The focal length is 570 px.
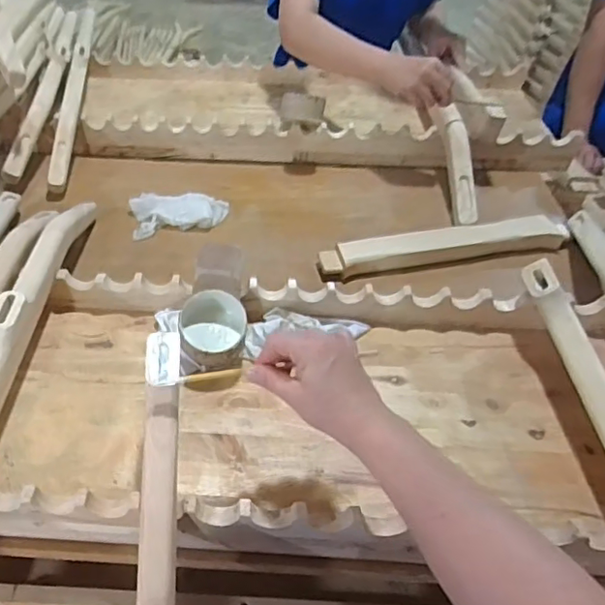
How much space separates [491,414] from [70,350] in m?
0.508

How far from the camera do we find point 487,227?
0.931 meters

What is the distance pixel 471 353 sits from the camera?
2.455 ft

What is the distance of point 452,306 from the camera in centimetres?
77.0

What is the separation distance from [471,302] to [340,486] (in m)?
0.313

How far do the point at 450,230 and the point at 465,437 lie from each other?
36.9 cm

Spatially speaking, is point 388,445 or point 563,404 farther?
point 563,404

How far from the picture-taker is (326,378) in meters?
0.457

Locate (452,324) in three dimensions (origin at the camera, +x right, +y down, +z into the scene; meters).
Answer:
(0.190, 0.038, 0.796)

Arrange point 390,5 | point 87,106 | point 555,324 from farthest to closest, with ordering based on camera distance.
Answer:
point 390,5 > point 87,106 > point 555,324

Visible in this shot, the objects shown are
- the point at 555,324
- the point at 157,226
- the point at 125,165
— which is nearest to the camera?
the point at 555,324

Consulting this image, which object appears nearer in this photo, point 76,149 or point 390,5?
point 76,149

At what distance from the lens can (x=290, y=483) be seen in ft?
1.869

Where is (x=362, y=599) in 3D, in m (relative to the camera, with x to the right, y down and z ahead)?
(0.068, 0.342, 0.626)

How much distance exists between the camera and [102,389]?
24.98 inches

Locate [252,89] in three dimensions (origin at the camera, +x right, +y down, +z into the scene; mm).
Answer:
(-124, -454, 1336)

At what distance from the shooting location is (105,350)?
0.687 metres

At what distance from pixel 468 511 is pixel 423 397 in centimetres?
30.5

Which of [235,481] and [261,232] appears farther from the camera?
[261,232]

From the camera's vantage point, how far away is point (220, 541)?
0.517 metres

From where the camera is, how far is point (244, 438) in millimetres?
611

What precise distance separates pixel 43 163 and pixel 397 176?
2.180ft

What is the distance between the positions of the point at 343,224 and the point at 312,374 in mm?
585
